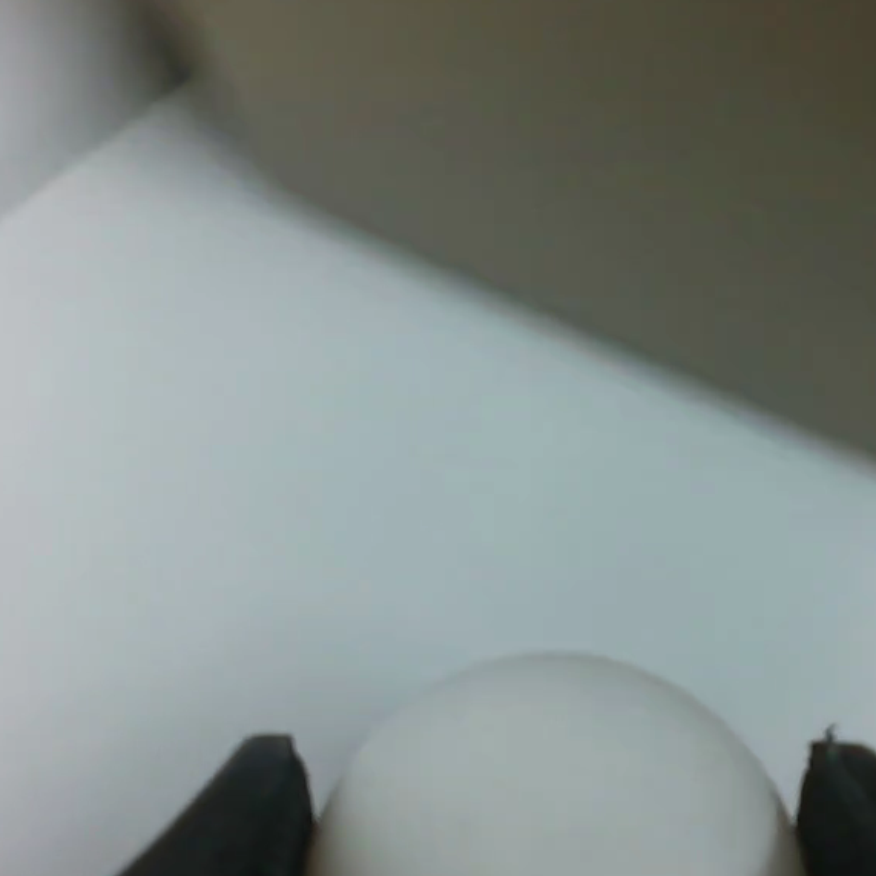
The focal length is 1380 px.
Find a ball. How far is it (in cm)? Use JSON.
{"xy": [556, 870], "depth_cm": 9.9}
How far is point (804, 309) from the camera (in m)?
0.153
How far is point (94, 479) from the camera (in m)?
0.170
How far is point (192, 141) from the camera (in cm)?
21.4
